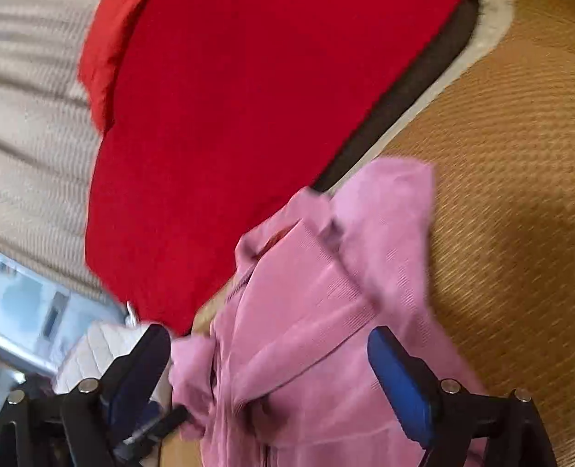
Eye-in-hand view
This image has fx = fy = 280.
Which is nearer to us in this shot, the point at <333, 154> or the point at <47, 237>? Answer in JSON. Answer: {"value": "point at <333, 154>"}
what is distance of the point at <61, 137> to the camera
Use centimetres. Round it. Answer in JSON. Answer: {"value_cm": 73}
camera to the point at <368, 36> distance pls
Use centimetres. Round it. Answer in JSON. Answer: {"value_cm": 28}
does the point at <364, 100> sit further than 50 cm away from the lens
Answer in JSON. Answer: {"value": false}
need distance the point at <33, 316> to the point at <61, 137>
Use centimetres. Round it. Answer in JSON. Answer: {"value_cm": 93}
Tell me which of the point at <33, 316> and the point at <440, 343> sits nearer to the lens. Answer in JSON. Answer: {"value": "point at <440, 343>"}
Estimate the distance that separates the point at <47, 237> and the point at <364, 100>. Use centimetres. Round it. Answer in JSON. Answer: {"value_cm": 141}
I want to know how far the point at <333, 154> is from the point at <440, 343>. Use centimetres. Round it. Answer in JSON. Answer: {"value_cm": 28}
